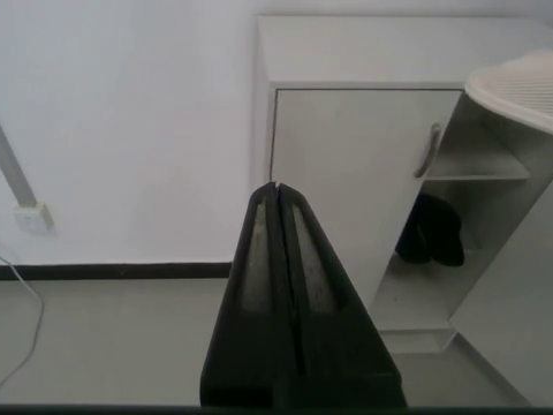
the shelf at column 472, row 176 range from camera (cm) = 59.6
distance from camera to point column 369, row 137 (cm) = 46.4
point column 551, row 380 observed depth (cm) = 67.6
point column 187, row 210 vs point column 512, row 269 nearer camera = point column 512, row 269
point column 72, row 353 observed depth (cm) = 82.5
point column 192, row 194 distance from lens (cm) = 81.0
